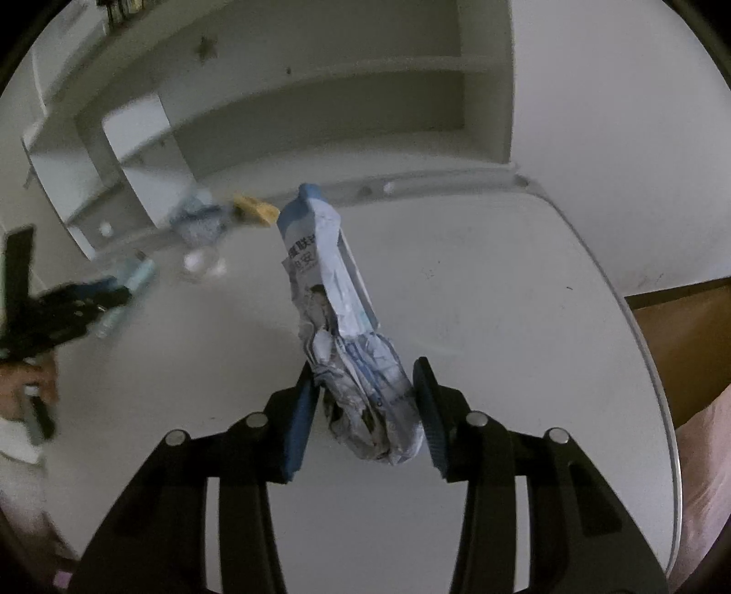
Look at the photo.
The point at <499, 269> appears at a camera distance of 18.6 cm.
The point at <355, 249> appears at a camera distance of 22.3 cm.
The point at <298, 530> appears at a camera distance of 10.1 cm.
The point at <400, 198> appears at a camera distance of 26.6 cm.
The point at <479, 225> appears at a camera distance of 22.2 cm.
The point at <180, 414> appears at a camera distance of 14.9 cm.
